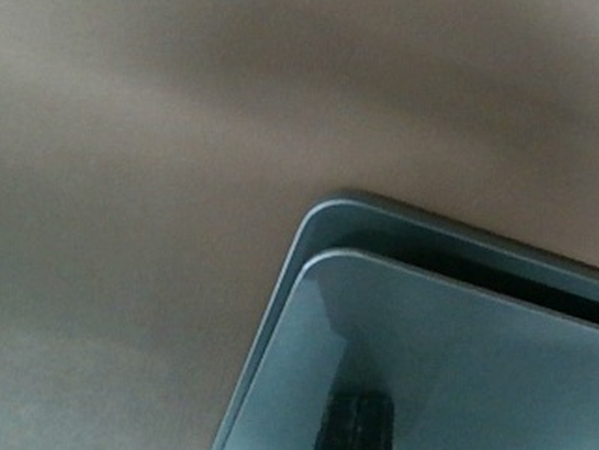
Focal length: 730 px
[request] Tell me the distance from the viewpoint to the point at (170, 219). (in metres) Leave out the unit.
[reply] 0.168
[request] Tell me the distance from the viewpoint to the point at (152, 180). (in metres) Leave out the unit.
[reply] 0.164
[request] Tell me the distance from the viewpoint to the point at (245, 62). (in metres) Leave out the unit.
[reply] 0.149
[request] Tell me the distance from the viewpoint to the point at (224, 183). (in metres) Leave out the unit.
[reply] 0.163
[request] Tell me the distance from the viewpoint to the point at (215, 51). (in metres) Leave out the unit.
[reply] 0.148
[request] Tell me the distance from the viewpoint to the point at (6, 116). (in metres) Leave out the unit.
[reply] 0.158
